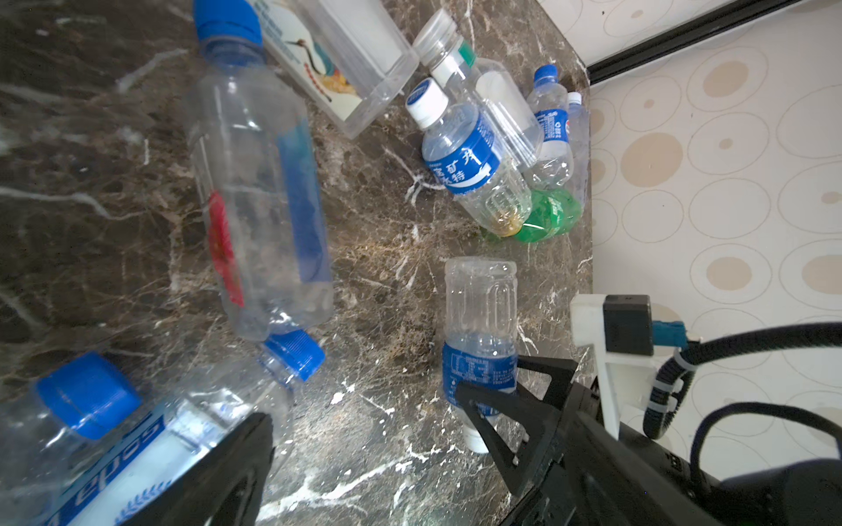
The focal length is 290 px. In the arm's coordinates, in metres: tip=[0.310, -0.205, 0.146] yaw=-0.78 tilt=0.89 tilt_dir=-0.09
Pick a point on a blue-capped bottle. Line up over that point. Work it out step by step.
Blue-capped bottle: pixel (463, 152)
Spot straight below the gripper: (298, 370)
Error right in the picture ≈ 0.130 m
Error up in the picture ≈ 0.146 m
Picture right, in the arm's axes = (cos(yaw), sin(yaw)) = (cos(-0.78), sin(-0.78)) = (0.711, -0.703)
Picture up, in the arm's axes = (-sin(yaw), cos(yaw)) = (0.703, 0.711)
Move = error right * picture right + error up * picture up = 0.130 * (0.711, -0.703) + 0.146 * (0.703, 0.711) = (0.195, 0.012) m
New position = tip + move = (0.310, -0.205) + (0.195, 0.012) = (0.505, -0.193) m
Distance to move = sqrt(0.195^2 + 0.012^2) = 0.195 m
Already lined up (within 0.02 m)? 0.195 >= 0.02, so no
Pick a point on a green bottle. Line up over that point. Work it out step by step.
Green bottle: pixel (557, 209)
Spot straight below the gripper: (298, 370)
Error right in the picture ≈ 0.308 m
Error up in the picture ≈ 0.127 m
Picture right, in the arm's axes = (cos(yaw), sin(yaw)) = (cos(-0.78), sin(-0.78)) = (0.711, -0.703)
Picture up, in the arm's axes = (-sin(yaw), cos(yaw)) = (0.703, 0.711)
Move = error right * picture right + error up * picture up = 0.308 * (0.711, -0.703) + 0.127 * (0.703, 0.711) = (0.308, -0.126) m
New position = tip + move = (0.310, -0.205) + (0.308, -0.126) = (0.618, -0.331) m
Distance to move = sqrt(0.308^2 + (-0.126)^2) = 0.333 m
Already lined up (within 0.02 m)? 0.333 >= 0.02, so no
